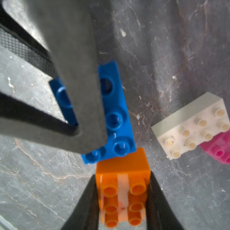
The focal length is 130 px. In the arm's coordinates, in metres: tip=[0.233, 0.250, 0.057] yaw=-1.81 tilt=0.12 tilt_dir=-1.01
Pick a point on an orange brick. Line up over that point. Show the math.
Orange brick: at (123, 191)
Going straight down, the gripper lands at: (120, 184)
Gap right in the image ≈ 0.001 m
Gap up in the image ≈ 0.004 m
Image right, in the arm's axes = (cos(yaw), sin(yaw)) = (cos(-1.81), sin(-1.81)) = (-0.237, -0.972)
Image up, in the arm's axes = (-sin(yaw), cos(yaw)) = (0.972, -0.237)
Move = gap right · image right + gap up · image up = 0.001 · (-0.237, -0.972) + 0.004 · (0.972, -0.237) = (0.004, -0.002) m
Goal = tip + move = (0.233, 0.250) + (0.004, -0.002) = (0.237, 0.248) m
Distance to move = √(0.004² + (-0.002)²) = 0.004 m
Lined up before moving (within 0.02 m)? 0.004 < 0.02, so yes
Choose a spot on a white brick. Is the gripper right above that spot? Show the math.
White brick: at (193, 123)
Going straight down, the gripper lands at: (120, 184)
Gap right in the image ≈ 0.070 m
Gap up in the image ≈ 0.029 m
Image right, in the arm's axes = (cos(yaw), sin(yaw)) = (cos(-1.81), sin(-1.81)) = (-0.237, -0.972)
Image up, in the arm's axes = (-sin(yaw), cos(yaw)) = (0.972, -0.237)
Move = gap right · image right + gap up · image up = 0.070 · (-0.237, -0.972) + 0.029 · (0.972, -0.237) = (0.012, -0.075) m
Goal = tip + move = (0.233, 0.250) + (0.012, -0.075) = (0.245, 0.175) m
Distance to move = √(0.012² + (-0.075)²) = 0.076 m
Lined up (within 0.02 m)? 0.076 ≥ 0.02, so no
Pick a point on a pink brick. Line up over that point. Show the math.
Pink brick: at (225, 147)
Going straight down, the gripper lands at: (120, 184)
Gap right in the image ≈ 0.111 m
Gap up in the image ≈ 0.001 m
Image right, in the arm's axes = (cos(yaw), sin(yaw)) = (cos(-1.81), sin(-1.81)) = (-0.237, -0.972)
Image up, in the arm's axes = (-sin(yaw), cos(yaw)) = (0.972, -0.237)
Move = gap right · image right + gap up · image up = 0.111 · (-0.237, -0.972) + 0.001 · (0.972, -0.237) = (-0.025, -0.108) m
Goal = tip + move = (0.233, 0.250) + (-0.025, -0.108) = (0.208, 0.142) m
Distance to move = √((-0.025)² + (-0.108)²) = 0.111 m
Lined up before moving (within 0.02 m)? 0.111 ≥ 0.02, so no
